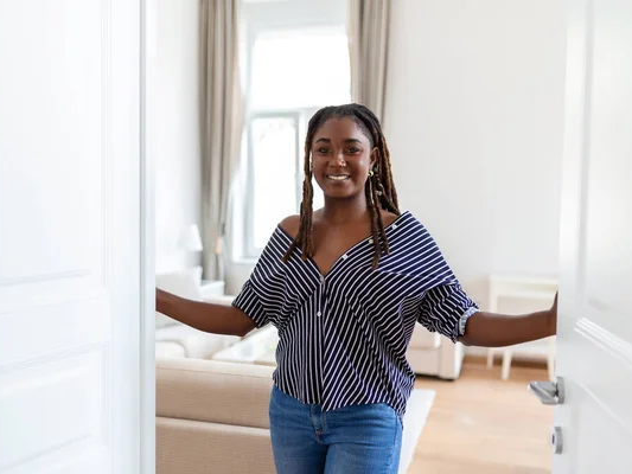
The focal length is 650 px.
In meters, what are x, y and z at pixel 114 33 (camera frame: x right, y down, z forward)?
(-0.37, -0.37, 1.18)

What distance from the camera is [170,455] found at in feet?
6.84

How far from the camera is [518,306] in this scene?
4857mm

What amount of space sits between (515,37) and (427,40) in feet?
2.26

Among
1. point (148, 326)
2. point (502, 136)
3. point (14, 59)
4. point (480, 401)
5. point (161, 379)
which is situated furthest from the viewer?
point (502, 136)

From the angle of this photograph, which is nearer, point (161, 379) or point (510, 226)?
point (161, 379)

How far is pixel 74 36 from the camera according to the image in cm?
108

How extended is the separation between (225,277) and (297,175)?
1.16 meters

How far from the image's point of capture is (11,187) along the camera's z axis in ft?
3.12

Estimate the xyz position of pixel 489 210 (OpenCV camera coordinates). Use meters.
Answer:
(1.39, -0.21, 5.26)

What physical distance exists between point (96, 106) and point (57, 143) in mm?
125

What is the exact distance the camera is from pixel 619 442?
0.90 meters

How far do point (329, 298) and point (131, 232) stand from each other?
0.41 metres

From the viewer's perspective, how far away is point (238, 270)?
6.02m

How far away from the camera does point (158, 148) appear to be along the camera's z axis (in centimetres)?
523

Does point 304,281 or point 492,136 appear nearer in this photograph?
point 304,281

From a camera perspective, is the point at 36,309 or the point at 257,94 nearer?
the point at 36,309

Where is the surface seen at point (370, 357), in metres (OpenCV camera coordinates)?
(0.11, 0.24, 1.32)

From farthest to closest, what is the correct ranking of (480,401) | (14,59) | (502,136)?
(502,136), (480,401), (14,59)

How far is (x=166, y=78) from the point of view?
541 centimetres

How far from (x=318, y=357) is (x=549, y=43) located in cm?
454

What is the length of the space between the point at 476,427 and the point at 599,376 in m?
2.75

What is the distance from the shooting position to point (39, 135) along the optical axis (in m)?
1.01
